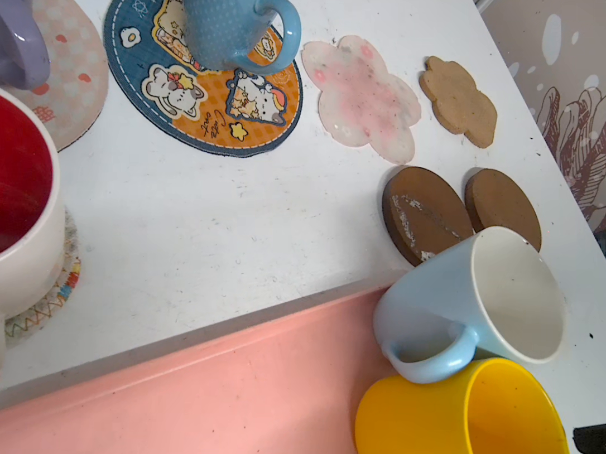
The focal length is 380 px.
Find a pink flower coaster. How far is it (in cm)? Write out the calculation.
Position in the image: (368, 106)
Endpoints: (309, 43), (412, 157)
Apparent size = sqrt((412 - 309)^2 + (157 - 43)^2) = 154 px
Actual size ≈ 15.8 cm
Depth = focal length * actual size / apparent size = 380 * 15.8 / 154 = 39.0 cm
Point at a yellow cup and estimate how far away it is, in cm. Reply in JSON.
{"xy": [442, 429], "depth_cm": 21.3}
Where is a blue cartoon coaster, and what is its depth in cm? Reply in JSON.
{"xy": [230, 112], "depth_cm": 32.3}
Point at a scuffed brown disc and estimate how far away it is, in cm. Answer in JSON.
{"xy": [424, 212], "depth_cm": 37.1}
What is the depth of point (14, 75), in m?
0.232
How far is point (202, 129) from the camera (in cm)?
30.5
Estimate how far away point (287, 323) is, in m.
0.274
